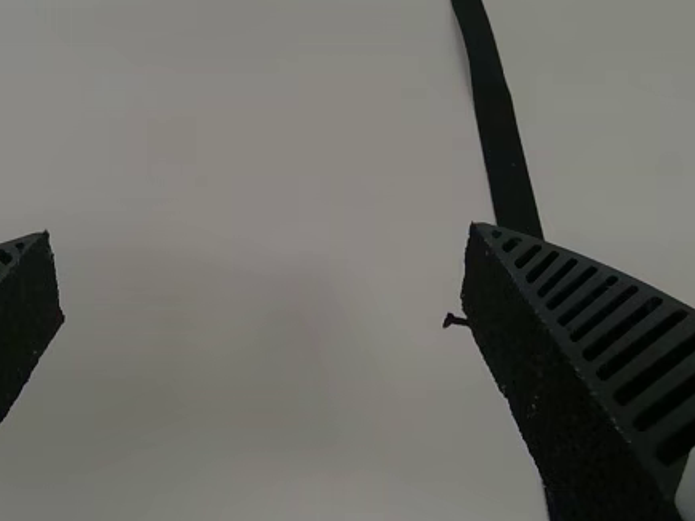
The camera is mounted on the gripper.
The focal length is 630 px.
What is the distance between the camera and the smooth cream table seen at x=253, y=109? ~39.6 cm
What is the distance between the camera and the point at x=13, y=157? ~36.1 cm
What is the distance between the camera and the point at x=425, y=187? ~36.5 cm
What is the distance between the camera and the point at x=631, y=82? ~43.2 cm
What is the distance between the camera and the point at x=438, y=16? ~46.5 cm
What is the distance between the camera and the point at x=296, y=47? ~43.5 cm
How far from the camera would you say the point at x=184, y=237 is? ~33.4 cm
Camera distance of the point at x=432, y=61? ~43.3 cm
